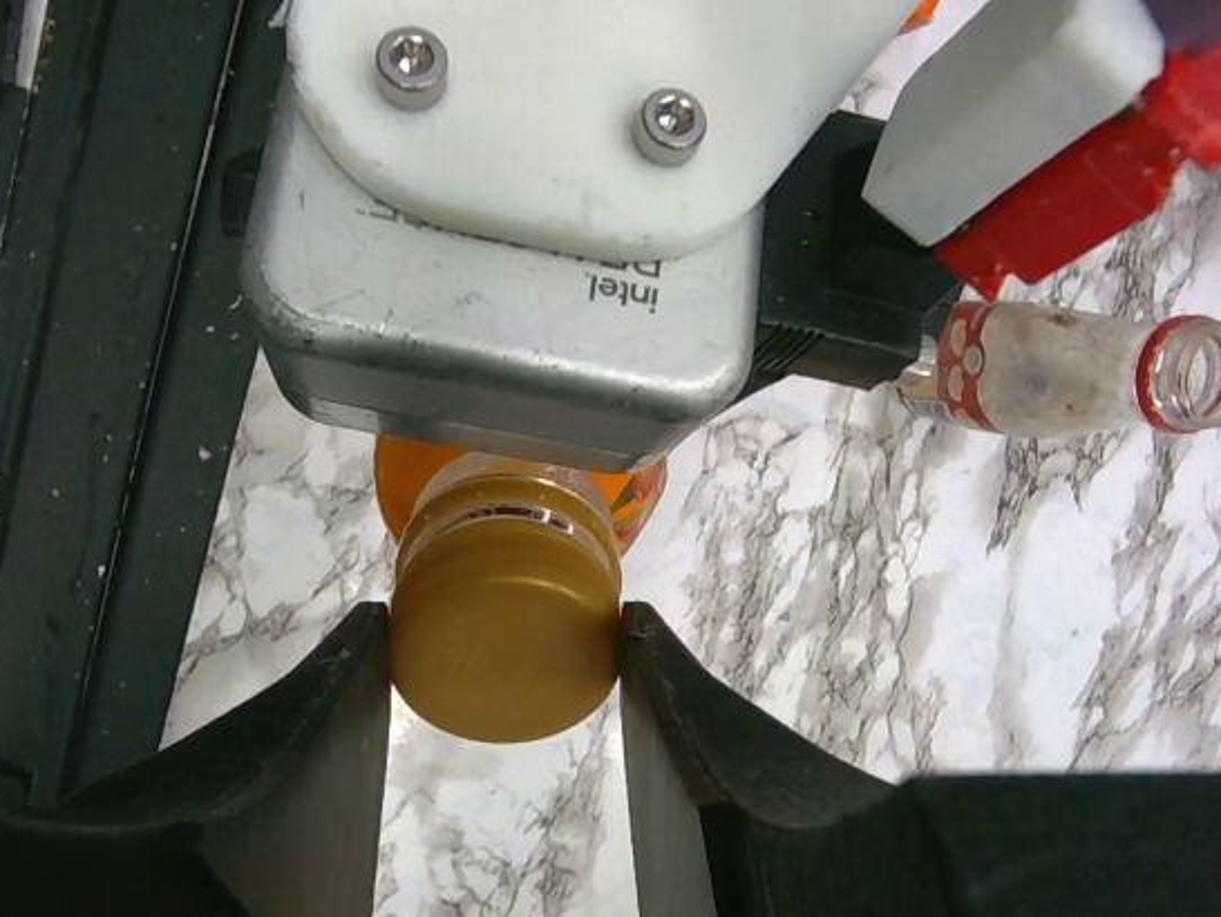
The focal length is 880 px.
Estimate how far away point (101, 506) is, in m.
0.363
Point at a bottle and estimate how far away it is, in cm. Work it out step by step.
Location: (1014, 367)
Endpoints: (1073, 434), (1079, 311)
Apparent size = sqrt((1079 - 1073)^2 + (434 - 311)^2) = 123 px
Actual size ≈ 4.6 cm
Distance = focal length * actual size / apparent size = 880 * 4.6 / 123 = 32.9 cm
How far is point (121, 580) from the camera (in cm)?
37.6
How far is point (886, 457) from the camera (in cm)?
43.3
